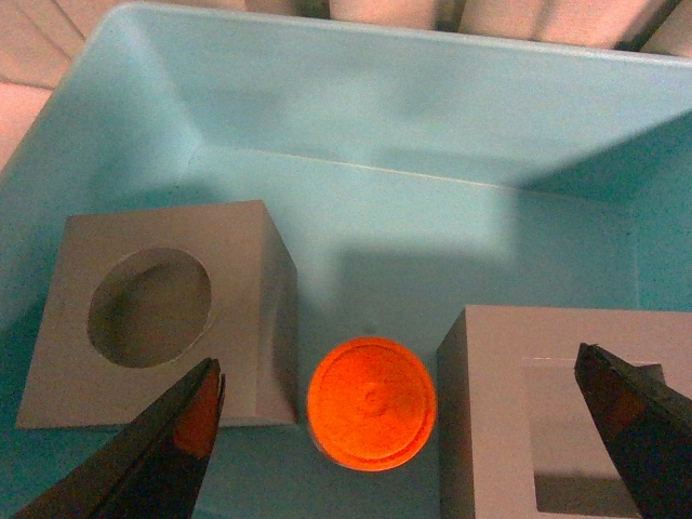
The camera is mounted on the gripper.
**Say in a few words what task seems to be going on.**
picking up the orange object, possibly to insert it in a block

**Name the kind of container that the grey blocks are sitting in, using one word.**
bin

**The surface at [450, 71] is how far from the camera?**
0.214 metres

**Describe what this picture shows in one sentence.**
A gripper's two dark fingers reach into a blue-green bin holding a round orange object between two grey blocks, one with a round hole and the other with a rectangular opening.

